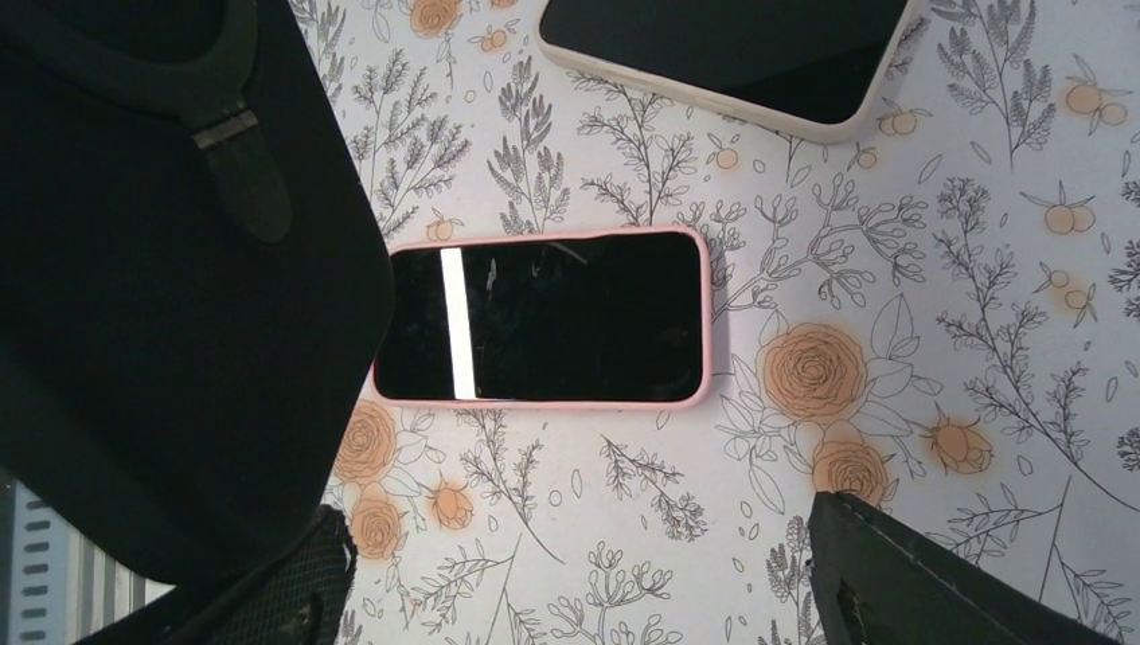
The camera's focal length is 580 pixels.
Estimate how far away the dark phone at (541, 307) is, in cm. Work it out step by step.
Physical size ≈ 7.1 cm
Opposite edges: (541, 237), (541, 402)
Size in pixels = 402 - 237 = 165 px
Depth = focal length × physical size / size in pixels = 580 × 7.1 / 165 = 25.0 cm
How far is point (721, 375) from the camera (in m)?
0.234
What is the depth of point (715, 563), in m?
0.224
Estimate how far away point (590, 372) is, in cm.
23.7
